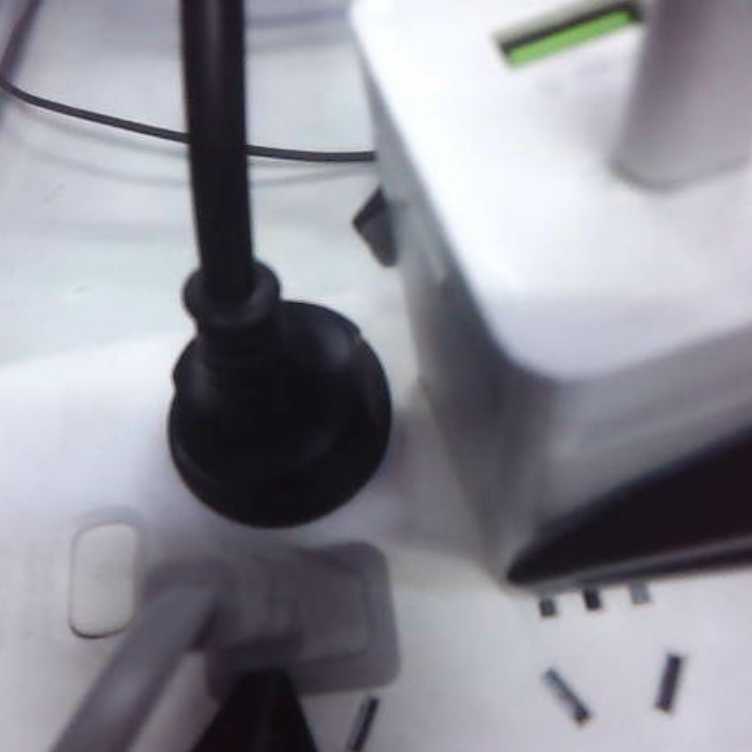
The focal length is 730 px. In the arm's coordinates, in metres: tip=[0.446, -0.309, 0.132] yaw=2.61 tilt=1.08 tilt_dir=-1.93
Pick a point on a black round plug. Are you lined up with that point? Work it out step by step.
Black round plug: at (276, 411)
Going straight down, the gripper lands at: (265, 681)
Offset right in the image ≈ 0.004 m
Offset up in the image ≈ 0.033 m
Image right, in the arm's axes = (cos(yaw), sin(yaw)) = (cos(2.61), sin(2.61)) = (-0.862, 0.507)
Image up, in the arm's axes = (-sin(yaw), cos(yaw)) = (-0.507, -0.862)
Move = offset right * image right + offset up * image up = 0.004 * (-0.862, 0.507) + 0.033 * (-0.507, -0.862) = (-0.020, -0.026) m
Target = tip + move = (0.446, -0.309) + (-0.020, -0.026) = (0.426, -0.335) m
Length of the move = sqrt((-0.020)^2 + (-0.026)^2) = 0.033 m
Lined up (within 0.02 m)? 0.033 >= 0.02, so no
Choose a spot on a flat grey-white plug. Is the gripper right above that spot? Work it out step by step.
Flat grey-white plug: at (300, 612)
Going straight down, the gripper lands at: (265, 681)
Offset right in the image ≈ 0.002 m
Offset up in the image ≈ 0.010 m
Image right, in the arm's axes = (cos(yaw), sin(yaw)) = (cos(2.61), sin(2.61)) = (-0.862, 0.507)
Image up, in the arm's axes = (-sin(yaw), cos(yaw)) = (-0.507, -0.862)
Move = offset right * image right + offset up * image up = 0.002 * (-0.862, 0.507) + 0.010 * (-0.507, -0.862) = (-0.007, -0.008) m
Target = tip + move = (0.446, -0.309) + (-0.007, -0.008) = (0.439, -0.317) m
Length of the move = sqrt((-0.007)^2 + (-0.008)^2) = 0.011 m
Lined up (within 0.02 m)? 0.011 < 0.02, so yes
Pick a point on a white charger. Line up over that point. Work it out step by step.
White charger: at (566, 274)
Going straight down, the gripper lands at: (265, 681)
Offset right in the image ≈ 0.041 m
Offset up in the image ≈ 0.016 m
Image right, in the arm's axes = (cos(yaw), sin(yaw)) = (cos(2.61), sin(2.61)) = (-0.862, 0.507)
Image up, in the arm's axes = (-sin(yaw), cos(yaw)) = (-0.507, -0.862)
Move = offset right * image right + offset up * image up = 0.041 * (-0.862, 0.507) + 0.016 * (-0.507, -0.862) = (-0.043, 0.007) m
Target = tip + move = (0.446, -0.309) + (-0.043, 0.007) = (0.403, -0.302) m
Length of the move = sqrt((-0.043)^2 + 0.007^2) = 0.044 m
Lined up to begin with (within 0.02 m)? 0.044 >= 0.02, so no
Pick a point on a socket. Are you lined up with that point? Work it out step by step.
Socket: at (18, 483)
Going straight down, the gripper lands at: (265, 681)
Offset right in the image ≈ -0.052 m
Offset up in the image ≈ 0.035 m
Image right, in the arm's axes = (cos(yaw), sin(yaw)) = (cos(2.61), sin(2.61)) = (-0.862, 0.507)
Image up, in the arm's axes = (-sin(yaw), cos(yaw)) = (-0.507, -0.862)
Move = offset right * image right + offset up * image up = -0.052 * (-0.862, 0.507) + 0.035 * (-0.507, -0.862) = (0.027, -0.057) m
Target = tip + move = (0.446, -0.309) + (0.027, -0.057) = (0.473, -0.366) m
Length of the move = sqrt(0.027^2 + (-0.057)^2) = 0.063 m
Lined up (within 0.02 m)? 0.063 >= 0.02, so no
